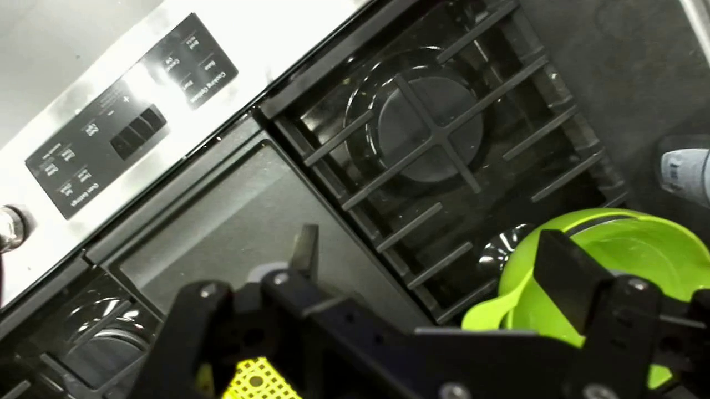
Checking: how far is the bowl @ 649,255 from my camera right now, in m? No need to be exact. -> 0.38 metres.
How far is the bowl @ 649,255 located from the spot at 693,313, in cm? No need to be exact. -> 33 centimetres.
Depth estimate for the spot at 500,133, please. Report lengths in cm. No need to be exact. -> 44 centimetres.
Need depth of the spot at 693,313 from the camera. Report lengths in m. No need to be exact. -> 0.11 metres.
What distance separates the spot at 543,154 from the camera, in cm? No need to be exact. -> 45 centimetres.
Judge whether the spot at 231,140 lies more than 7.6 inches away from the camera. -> Yes.
